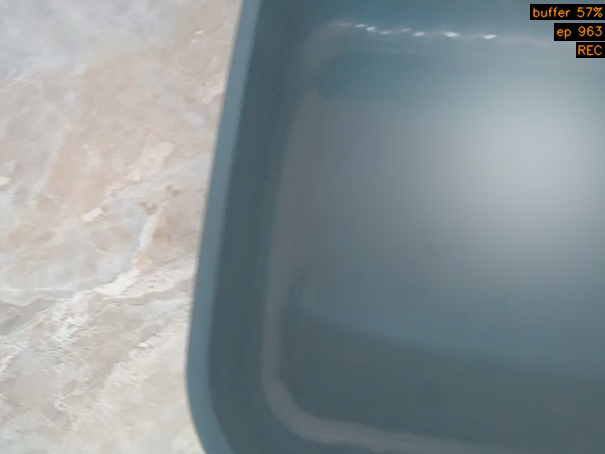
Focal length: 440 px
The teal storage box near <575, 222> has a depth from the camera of 8.8 in.
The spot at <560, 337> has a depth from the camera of 8.2 in.
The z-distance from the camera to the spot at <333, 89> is 9.7 in.
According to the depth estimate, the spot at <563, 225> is 8.8 in from the camera.
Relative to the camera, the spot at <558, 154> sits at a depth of 9.2 in.
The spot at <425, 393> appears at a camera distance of 8.0 in.
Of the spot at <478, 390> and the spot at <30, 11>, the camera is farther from the spot at <30, 11>.
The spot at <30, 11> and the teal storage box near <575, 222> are 12.7 in apart.
